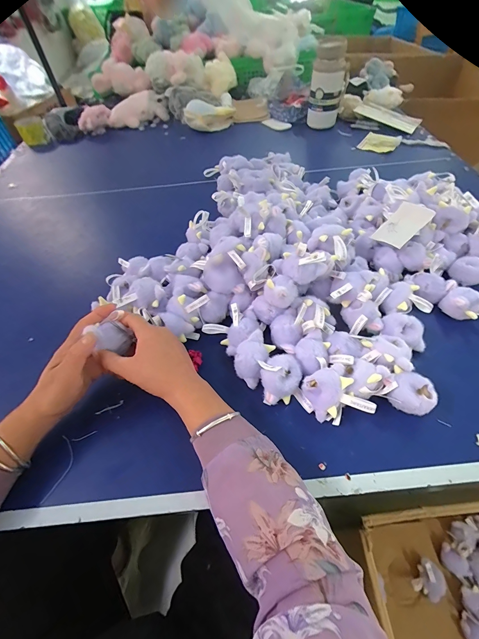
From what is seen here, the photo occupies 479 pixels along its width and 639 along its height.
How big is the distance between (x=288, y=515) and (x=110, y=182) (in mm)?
1255

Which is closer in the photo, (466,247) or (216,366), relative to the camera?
(216,366)

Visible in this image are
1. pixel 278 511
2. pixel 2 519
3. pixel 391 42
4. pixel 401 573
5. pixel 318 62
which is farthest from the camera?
pixel 391 42

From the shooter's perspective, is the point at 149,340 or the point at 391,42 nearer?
the point at 149,340

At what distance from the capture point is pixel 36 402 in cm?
33.1

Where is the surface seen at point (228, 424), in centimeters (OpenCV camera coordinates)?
(-1.2, 11.9, 31.9)

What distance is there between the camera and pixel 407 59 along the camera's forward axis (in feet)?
4.781

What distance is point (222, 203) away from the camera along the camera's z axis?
64.2 cm

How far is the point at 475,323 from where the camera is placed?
0.447 metres

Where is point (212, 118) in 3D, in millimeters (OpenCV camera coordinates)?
(-94, -689, 984)

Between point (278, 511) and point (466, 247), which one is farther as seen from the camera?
point (466, 247)

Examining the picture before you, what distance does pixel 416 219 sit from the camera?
1.569ft

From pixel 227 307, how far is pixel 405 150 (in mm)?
778

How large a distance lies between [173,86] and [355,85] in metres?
0.642

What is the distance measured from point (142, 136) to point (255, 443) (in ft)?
3.849

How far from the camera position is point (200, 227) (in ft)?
1.927

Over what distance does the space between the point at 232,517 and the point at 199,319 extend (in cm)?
27.4

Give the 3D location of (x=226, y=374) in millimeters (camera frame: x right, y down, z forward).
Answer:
(-20, 82, 421)

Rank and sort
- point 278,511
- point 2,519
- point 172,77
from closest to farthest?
point 278,511 → point 2,519 → point 172,77

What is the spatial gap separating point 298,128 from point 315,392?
0.959 m

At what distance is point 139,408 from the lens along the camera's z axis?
15.73 inches

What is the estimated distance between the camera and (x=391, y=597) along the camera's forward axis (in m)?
0.639

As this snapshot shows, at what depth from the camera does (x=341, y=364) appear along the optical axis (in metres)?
0.371
